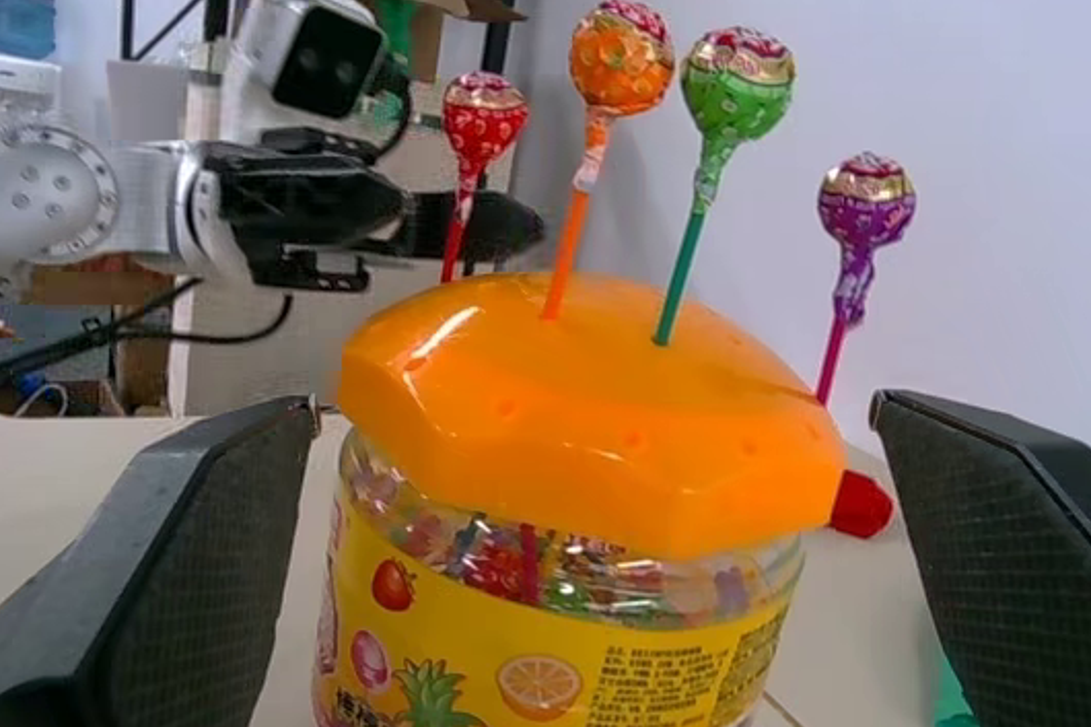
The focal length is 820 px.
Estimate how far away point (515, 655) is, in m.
0.173
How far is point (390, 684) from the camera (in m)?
0.188
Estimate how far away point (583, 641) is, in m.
0.170
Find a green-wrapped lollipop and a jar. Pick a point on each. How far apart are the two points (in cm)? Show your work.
Green-wrapped lollipop: at (740, 71), depth ≈ 17.8 cm
Jar: at (546, 649), depth ≈ 17.2 cm
Gap across the image ≈ 13.2 cm
Depth gap = 17.8 - 17.2 = 0.6 cm
Straight-line distance = √(gap across the image² + depth gap²) = √(13.2² + 0.6²) = 13.2 cm
